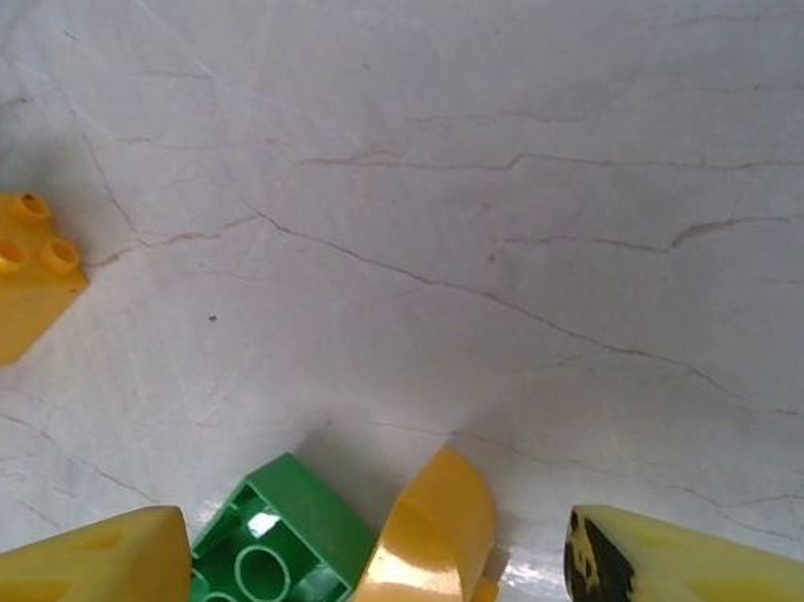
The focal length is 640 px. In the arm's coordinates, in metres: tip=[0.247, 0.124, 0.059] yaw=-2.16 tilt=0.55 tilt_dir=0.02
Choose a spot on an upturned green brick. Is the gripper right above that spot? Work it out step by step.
Upturned green brick: at (252, 589)
Where the gripper would land: (431, 477)
Offset right in the image ≈ -0.039 m
Offset up in the image ≈ -0.027 m
Image right, in the arm's axes = (cos(yaw), sin(yaw)) = (cos(-2.16), sin(-2.16)) = (-0.556, -0.831)
Image up, in the arm's axes = (-sin(yaw), cos(yaw)) = (0.831, -0.556)
Move = offset right × image right + offset up × image up = -0.039 × (-0.556, -0.831) + (-0.027) × (0.831, -0.556) = (-0.001, 0.047) m
Target = tip + move = (0.247, 0.124) + (-0.001, 0.047) = (0.246, 0.171) m
Distance to move = √((-0.001)² + 0.047²) = 0.047 m
Lined up (within 0.02 m)? 0.047 ≥ 0.02, so no
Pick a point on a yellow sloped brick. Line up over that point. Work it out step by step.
Yellow sloped brick: at (422, 565)
Where the gripper would land: (431, 477)
Offset right in the image ≈ 0.001 m
Offset up in the image ≈ -0.014 m
Image right, in the arm's axes = (cos(yaw), sin(yaw)) = (cos(-2.16), sin(-2.16)) = (-0.556, -0.831)
Image up, in the arm's axes = (-sin(yaw), cos(yaw)) = (0.831, -0.556)
Move = offset right × image right + offset up × image up = 0.001 × (-0.556, -0.831) + (-0.014) × (0.831, -0.556) = (-0.012, 0.007) m
Target = tip + move = (0.247, 0.124) + (-0.012, 0.007) = (0.235, 0.131) m
Distance to move = √((-0.012)² + 0.007²) = 0.014 m
Already lined up (within 0.02 m)? 0.014 < 0.02, so yes
